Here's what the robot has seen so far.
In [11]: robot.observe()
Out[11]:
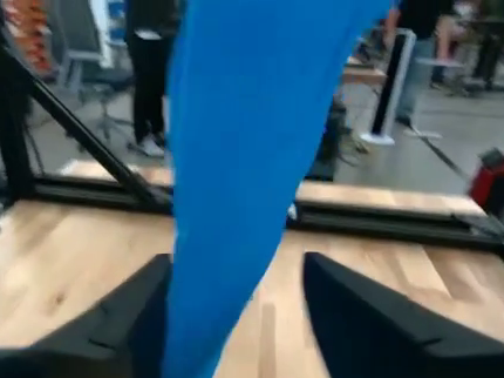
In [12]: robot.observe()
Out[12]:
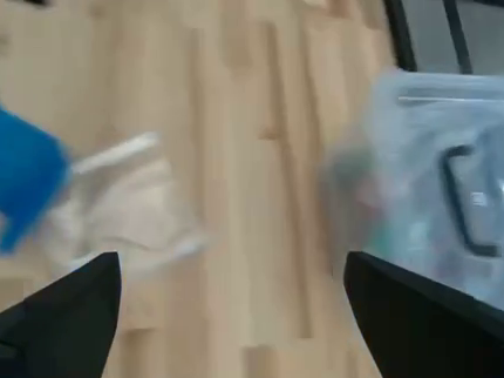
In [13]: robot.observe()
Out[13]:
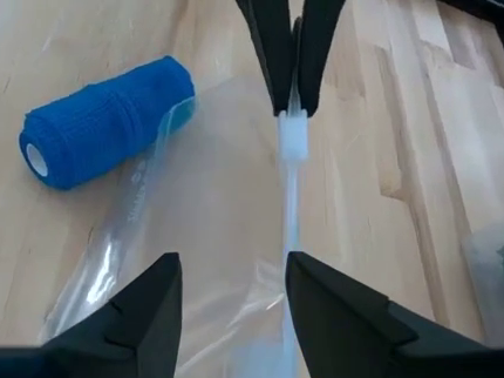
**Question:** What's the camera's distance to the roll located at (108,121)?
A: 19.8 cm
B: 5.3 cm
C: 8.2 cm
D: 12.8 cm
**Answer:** A

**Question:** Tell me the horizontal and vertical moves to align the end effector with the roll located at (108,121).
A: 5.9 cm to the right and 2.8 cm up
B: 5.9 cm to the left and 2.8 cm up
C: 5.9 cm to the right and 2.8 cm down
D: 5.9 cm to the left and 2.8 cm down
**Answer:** B

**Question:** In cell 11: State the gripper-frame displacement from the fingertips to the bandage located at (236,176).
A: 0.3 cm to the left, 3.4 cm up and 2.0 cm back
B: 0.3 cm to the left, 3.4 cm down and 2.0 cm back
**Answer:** A

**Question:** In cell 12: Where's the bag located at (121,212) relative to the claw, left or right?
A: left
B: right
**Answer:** A

